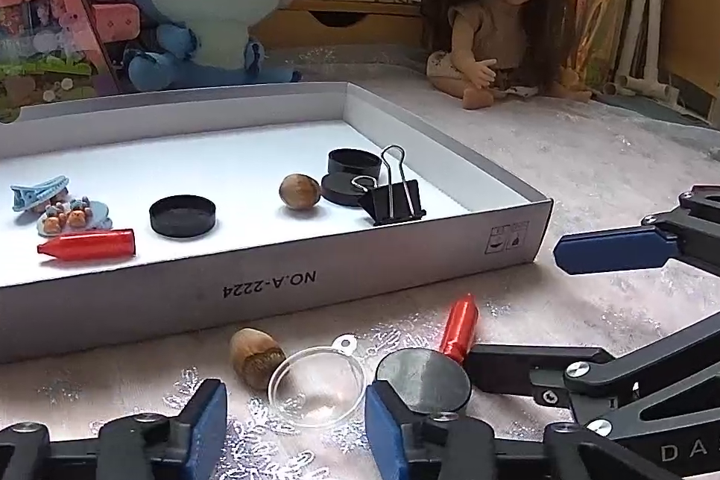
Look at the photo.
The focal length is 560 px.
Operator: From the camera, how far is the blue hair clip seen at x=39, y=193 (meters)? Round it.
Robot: Approximately 0.27 m.
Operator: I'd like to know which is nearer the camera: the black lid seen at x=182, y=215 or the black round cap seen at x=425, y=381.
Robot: The black round cap.
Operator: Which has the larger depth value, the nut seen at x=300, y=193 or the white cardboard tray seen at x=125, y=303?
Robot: The nut.
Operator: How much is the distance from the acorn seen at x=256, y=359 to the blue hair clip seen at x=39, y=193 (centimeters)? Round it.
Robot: Approximately 17 cm.
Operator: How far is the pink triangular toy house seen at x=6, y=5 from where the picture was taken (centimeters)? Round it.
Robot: Approximately 37 cm.
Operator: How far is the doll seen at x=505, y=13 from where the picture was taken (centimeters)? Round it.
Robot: Approximately 56 cm.
